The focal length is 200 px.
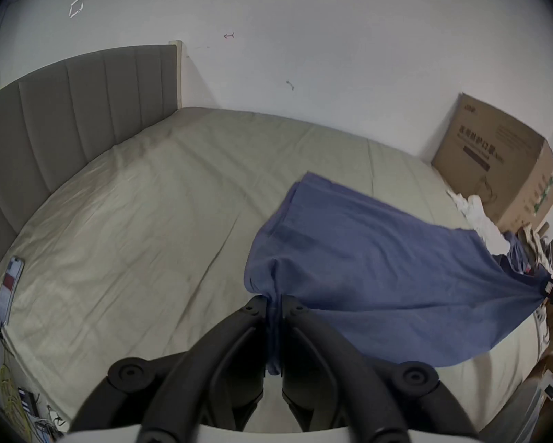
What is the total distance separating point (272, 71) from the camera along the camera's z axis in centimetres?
74.9

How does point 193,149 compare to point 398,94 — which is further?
point 398,94

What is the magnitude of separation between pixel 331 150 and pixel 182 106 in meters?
0.856

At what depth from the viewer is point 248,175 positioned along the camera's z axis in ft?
1.445

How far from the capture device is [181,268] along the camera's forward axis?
255 mm

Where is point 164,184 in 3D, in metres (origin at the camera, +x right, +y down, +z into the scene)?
(-0.244, -0.079, 0.377)

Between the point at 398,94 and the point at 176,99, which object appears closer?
the point at 398,94

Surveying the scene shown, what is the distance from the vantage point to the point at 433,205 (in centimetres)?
51.2

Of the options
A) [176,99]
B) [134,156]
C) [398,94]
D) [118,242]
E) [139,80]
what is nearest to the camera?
[118,242]

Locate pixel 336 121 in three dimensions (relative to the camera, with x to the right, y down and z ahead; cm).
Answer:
(30.5, -50.6, 88.1)

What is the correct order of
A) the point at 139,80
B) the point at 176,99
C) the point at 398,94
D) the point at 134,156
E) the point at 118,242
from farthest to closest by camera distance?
the point at 176,99 > the point at 398,94 > the point at 139,80 > the point at 134,156 > the point at 118,242

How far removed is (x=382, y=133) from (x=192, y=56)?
1.081 m

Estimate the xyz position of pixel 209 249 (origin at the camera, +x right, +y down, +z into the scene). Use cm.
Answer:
(-10.3, 4.3, 28.8)

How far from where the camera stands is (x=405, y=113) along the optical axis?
770mm

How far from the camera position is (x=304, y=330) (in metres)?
0.073

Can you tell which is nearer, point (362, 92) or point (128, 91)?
point (128, 91)

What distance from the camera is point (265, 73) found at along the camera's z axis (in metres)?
0.755

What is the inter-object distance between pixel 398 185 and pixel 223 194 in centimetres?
54.1

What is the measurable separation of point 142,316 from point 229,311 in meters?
0.118

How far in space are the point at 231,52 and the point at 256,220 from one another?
2.942ft

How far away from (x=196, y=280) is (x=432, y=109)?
1.255 m

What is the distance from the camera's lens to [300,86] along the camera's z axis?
0.784 metres

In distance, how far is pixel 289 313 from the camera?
0.284 feet
